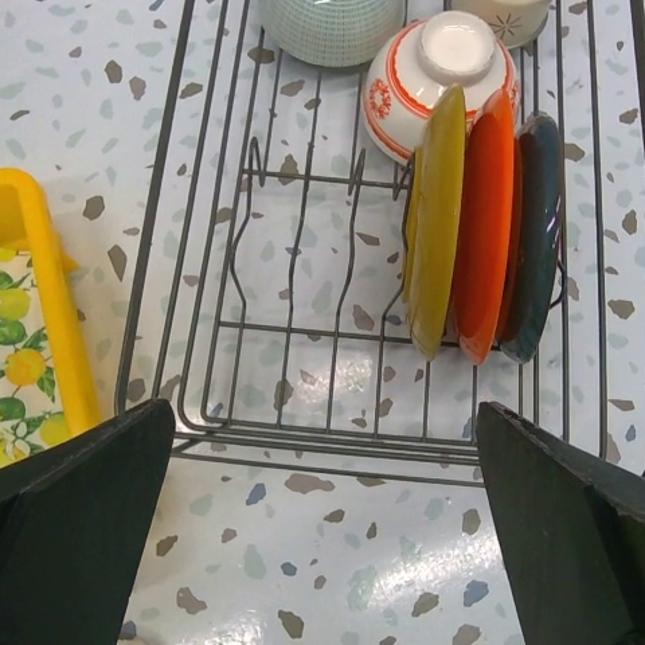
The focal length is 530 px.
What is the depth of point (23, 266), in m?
0.338
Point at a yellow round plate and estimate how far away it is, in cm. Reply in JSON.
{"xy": [438, 180], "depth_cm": 23.1}
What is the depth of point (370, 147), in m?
0.392
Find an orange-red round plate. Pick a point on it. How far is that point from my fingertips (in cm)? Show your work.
Where the fingertips would meet: pixel (323, 413), depth ≈ 14.8 cm
Orange-red round plate: pixel (488, 171), depth ≈ 23.6 cm
Ahead = object depth - fingertip depth = 23.6 - 14.8 = 8.8 cm
Right of the fingertips ≈ 7.0 cm
Down from the fingertips ≈ -9.5 cm
Straight-line distance = sqrt(ahead^2 + right^2 + down^2) = sqrt(8.8^2 + 7.0^2 + (-9.5)^2) = 14.7 cm
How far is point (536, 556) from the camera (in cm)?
10.1
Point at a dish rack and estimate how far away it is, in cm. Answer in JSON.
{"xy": [268, 315], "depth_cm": 35.8}
